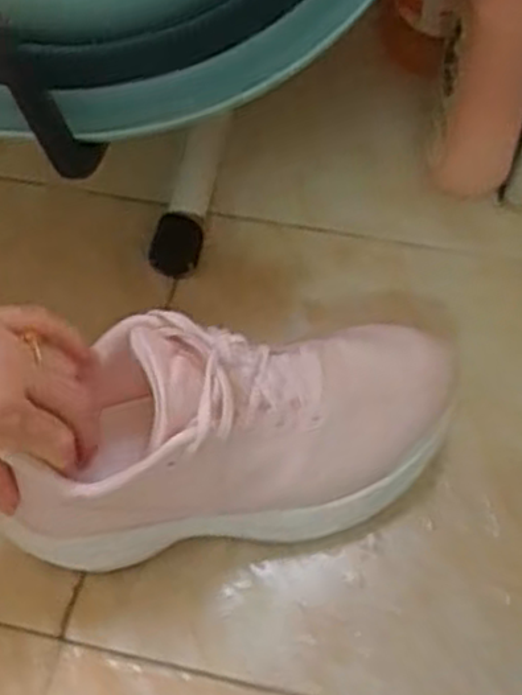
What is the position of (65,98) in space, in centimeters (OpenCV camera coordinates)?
(-10.1, -12.8, 47.7)

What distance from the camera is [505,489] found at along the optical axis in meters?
0.534

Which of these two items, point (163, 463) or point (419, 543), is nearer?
point (163, 463)

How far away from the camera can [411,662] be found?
48.5cm

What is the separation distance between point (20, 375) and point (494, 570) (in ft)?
0.910

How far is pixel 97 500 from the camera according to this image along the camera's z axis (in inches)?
17.48

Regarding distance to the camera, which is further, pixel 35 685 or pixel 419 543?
pixel 419 543

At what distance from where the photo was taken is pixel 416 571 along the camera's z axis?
20.15 inches

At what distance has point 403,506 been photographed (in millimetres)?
529

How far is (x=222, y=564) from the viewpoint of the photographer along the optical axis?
50.2cm

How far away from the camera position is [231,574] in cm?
50.1

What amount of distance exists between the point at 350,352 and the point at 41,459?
0.582ft

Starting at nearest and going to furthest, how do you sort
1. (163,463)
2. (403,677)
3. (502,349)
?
(163,463) → (403,677) → (502,349)

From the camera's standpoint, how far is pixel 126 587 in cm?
49.7

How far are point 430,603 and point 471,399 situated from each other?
0.125 m

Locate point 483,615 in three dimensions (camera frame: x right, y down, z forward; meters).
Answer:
(0.117, 0.142, 0.499)

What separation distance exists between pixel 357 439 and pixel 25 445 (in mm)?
175

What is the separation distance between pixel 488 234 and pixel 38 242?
300 millimetres

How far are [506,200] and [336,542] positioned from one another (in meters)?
0.268

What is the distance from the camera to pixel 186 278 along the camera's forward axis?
0.616 metres

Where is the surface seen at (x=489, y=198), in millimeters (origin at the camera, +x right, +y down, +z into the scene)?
(152, -99, 638)

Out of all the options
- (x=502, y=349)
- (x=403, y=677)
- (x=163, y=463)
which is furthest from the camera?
(x=502, y=349)
